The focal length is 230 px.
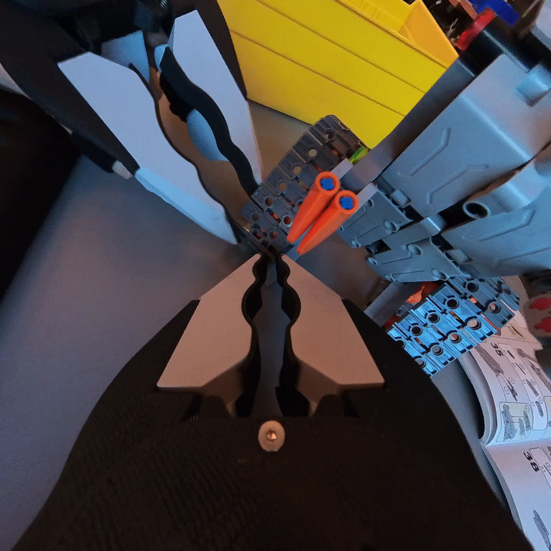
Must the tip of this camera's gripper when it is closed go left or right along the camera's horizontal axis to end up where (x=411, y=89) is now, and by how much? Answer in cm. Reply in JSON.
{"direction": "right", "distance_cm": 14.2}

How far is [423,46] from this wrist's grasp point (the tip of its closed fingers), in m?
0.372

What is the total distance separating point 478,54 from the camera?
5.8cm

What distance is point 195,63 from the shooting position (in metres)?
0.112

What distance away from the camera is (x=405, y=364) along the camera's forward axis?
7.0cm

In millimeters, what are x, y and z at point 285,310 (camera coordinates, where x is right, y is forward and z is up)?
(5, 111, -17)

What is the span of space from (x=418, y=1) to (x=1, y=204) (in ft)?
1.701

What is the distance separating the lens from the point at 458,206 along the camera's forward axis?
8.0cm

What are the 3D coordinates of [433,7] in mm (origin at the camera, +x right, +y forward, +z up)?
(1421, 2080, 2413)

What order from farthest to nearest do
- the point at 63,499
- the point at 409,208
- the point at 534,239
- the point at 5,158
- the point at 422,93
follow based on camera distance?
the point at 422,93
the point at 5,158
the point at 409,208
the point at 534,239
the point at 63,499

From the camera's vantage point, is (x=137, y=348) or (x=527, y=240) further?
(x=137, y=348)

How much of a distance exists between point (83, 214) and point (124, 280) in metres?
0.051

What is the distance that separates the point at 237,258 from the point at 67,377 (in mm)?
112

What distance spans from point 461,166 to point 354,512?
0.283 feet

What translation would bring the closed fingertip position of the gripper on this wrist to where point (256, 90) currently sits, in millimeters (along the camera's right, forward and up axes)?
(-19, 93, 184)

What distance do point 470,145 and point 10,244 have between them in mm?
193

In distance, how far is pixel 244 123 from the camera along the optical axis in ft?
0.427

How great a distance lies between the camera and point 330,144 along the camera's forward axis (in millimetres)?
129

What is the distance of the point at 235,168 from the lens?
14.4 cm

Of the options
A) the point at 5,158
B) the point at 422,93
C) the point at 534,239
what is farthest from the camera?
the point at 422,93

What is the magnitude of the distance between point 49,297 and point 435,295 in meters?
0.204

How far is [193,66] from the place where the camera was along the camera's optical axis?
11.2 cm

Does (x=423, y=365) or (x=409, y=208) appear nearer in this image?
(x=409, y=208)

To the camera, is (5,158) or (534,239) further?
(5,158)

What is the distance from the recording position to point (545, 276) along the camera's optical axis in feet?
0.241

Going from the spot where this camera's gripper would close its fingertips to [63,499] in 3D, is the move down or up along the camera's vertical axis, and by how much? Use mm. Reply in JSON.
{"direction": "down", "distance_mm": 56}

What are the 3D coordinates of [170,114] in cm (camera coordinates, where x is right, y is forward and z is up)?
(-9.3, 20.5, 14.3)
